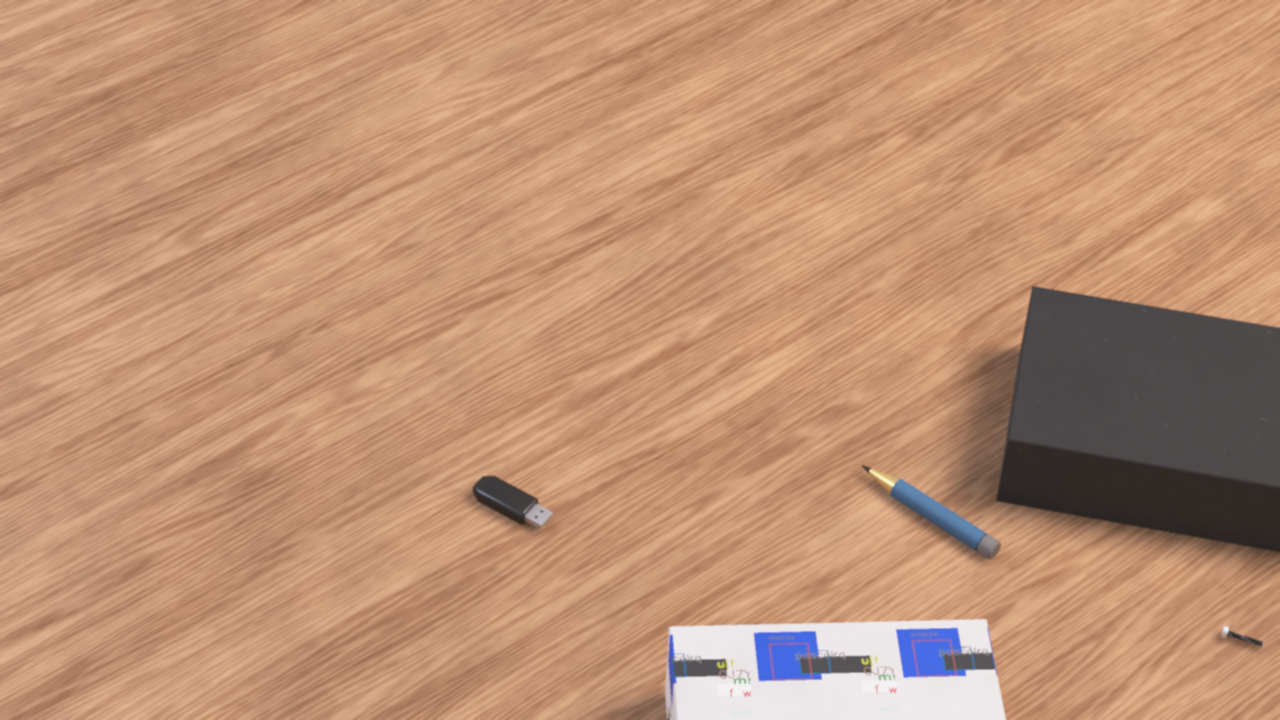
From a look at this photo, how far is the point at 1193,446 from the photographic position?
56.62 inches

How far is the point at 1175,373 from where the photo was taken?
4.854ft

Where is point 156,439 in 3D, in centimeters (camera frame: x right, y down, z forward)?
(-28.8, 4.7, 149.3)

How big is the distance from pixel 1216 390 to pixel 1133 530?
96 mm

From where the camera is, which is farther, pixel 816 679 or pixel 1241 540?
pixel 1241 540

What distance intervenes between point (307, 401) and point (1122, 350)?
1.609 feet

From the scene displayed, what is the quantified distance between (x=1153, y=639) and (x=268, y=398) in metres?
0.542

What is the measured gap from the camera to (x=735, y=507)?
57.79 inches

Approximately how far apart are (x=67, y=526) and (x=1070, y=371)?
23.28 inches

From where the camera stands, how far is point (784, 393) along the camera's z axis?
5.035ft

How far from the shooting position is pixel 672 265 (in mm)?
1613

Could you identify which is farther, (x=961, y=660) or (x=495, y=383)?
(x=495, y=383)

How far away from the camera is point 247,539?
144.0 cm

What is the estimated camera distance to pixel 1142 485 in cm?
144.1

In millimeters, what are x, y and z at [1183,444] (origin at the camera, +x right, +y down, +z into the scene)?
(312, 49, 1439)

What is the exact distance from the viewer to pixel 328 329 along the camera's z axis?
156.2cm

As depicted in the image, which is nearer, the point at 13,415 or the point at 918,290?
the point at 13,415
